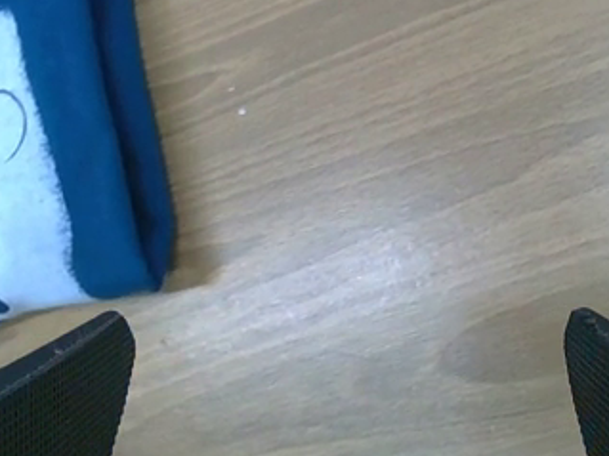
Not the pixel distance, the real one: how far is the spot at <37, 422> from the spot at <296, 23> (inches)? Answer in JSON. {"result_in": 8.9}
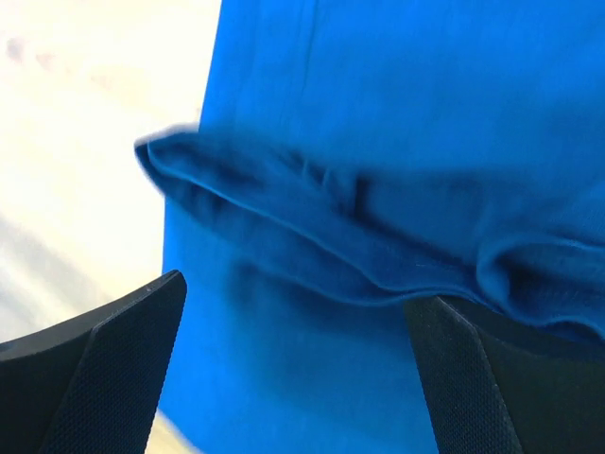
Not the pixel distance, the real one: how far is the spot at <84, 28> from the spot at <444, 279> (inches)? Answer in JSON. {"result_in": 9.8}
